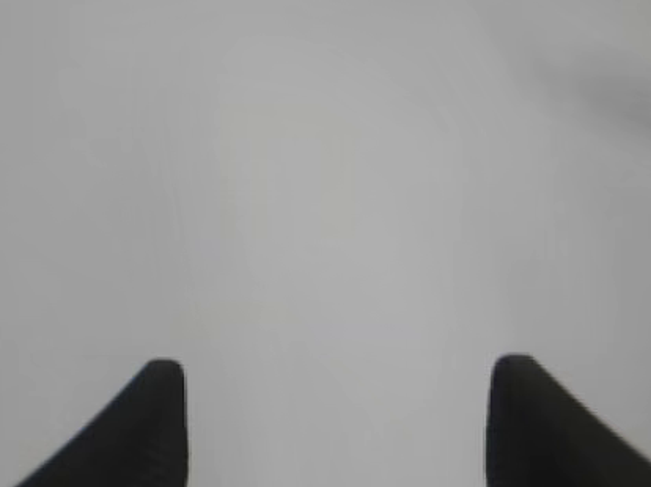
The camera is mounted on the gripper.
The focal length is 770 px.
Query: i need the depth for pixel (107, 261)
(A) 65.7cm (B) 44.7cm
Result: (B)
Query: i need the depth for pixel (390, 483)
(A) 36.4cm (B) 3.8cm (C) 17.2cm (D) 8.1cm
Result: (A)
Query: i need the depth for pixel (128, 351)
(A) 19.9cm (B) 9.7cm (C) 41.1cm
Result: (C)
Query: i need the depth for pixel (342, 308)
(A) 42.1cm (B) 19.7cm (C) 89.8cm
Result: (A)
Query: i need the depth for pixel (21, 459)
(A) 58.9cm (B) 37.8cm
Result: (B)
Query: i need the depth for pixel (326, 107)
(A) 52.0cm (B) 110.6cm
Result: (A)
